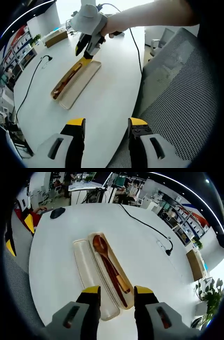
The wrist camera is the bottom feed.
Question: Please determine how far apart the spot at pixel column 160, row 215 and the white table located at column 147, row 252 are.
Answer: 4223 mm

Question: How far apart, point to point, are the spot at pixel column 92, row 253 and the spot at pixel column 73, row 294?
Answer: 128 mm

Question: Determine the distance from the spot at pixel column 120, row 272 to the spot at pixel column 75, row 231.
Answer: 217 mm

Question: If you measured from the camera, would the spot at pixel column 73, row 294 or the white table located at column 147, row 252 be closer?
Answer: the spot at pixel column 73, row 294

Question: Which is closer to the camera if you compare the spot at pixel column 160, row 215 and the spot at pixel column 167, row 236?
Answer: the spot at pixel column 167, row 236

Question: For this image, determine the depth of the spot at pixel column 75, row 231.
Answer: 238 mm

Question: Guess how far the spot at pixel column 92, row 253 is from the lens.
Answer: 207 mm

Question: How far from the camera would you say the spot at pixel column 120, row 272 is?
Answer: 186 mm

